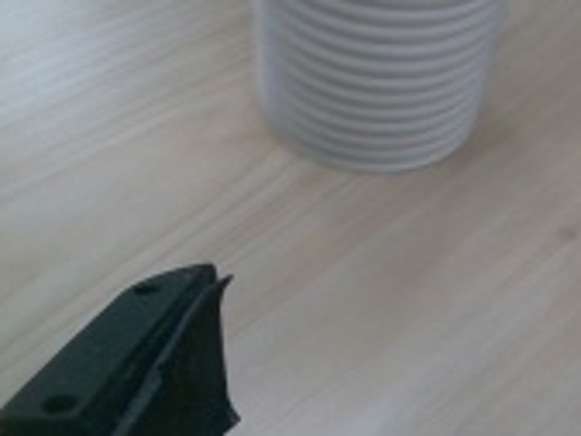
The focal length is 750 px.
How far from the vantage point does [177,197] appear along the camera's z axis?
0.223m

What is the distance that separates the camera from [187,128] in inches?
9.52

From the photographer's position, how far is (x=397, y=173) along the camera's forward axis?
0.231 meters

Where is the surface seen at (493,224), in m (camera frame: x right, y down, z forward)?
(0.061, 0.002, 0.218)

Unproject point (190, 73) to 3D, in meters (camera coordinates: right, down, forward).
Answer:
(-0.032, -0.048, 0.260)

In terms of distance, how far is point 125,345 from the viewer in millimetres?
81

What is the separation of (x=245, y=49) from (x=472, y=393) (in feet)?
0.486

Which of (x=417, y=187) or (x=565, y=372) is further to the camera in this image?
(x=417, y=187)

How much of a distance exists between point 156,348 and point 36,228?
0.143m

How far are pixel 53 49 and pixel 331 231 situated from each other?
0.118m

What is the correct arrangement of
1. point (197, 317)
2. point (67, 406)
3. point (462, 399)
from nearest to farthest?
point (67, 406) < point (197, 317) < point (462, 399)

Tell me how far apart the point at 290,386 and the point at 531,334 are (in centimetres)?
6.6

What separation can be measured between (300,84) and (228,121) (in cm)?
3.6

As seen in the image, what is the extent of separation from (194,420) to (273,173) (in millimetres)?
144

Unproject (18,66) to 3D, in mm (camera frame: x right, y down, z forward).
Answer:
(-85, -48, 260)

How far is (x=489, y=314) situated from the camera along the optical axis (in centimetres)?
19.7

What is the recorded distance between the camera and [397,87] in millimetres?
206

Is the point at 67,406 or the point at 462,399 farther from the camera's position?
the point at 462,399

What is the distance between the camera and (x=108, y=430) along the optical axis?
7.1cm

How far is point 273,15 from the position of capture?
21.1 cm

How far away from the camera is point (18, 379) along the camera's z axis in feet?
0.607

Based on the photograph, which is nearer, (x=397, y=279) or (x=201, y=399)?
(x=201, y=399)

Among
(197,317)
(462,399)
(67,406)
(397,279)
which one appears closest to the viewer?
(67,406)
